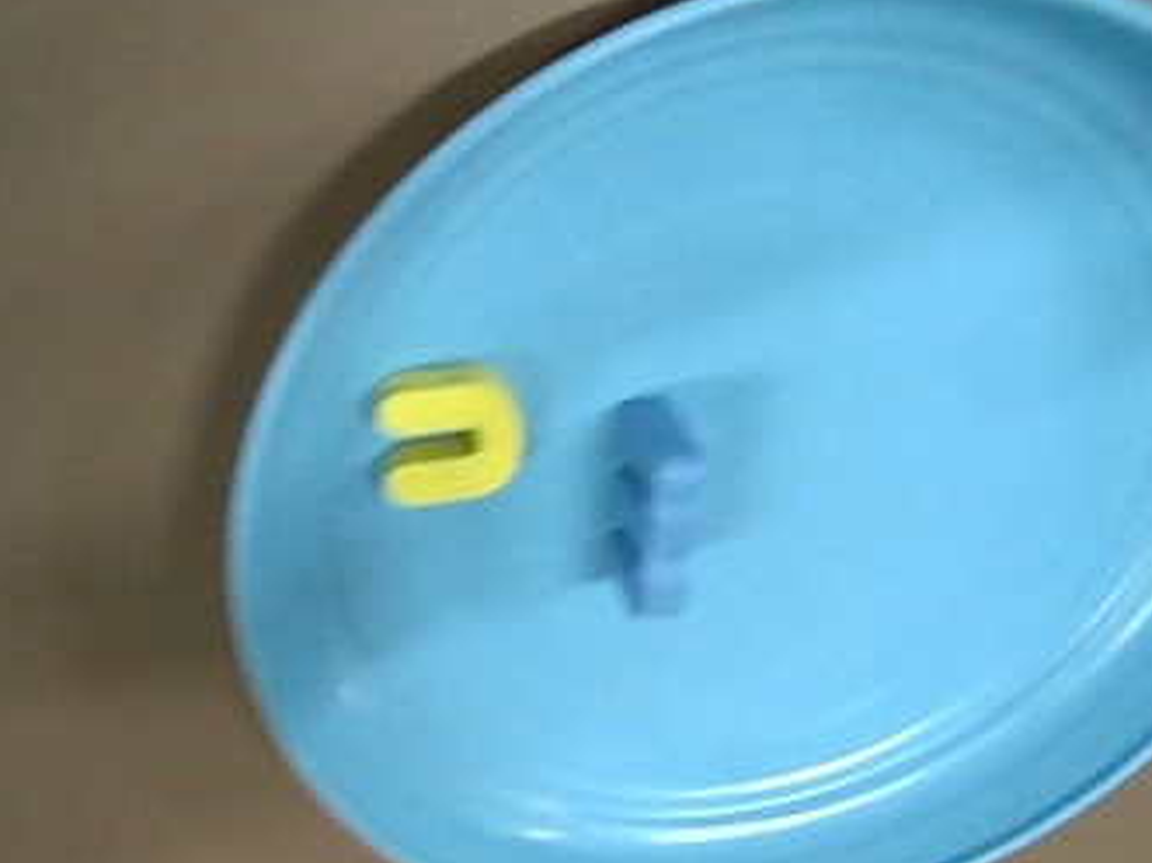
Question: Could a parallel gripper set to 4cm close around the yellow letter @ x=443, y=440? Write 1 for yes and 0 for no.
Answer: 1

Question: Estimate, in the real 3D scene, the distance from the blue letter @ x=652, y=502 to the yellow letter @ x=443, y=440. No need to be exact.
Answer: 4cm

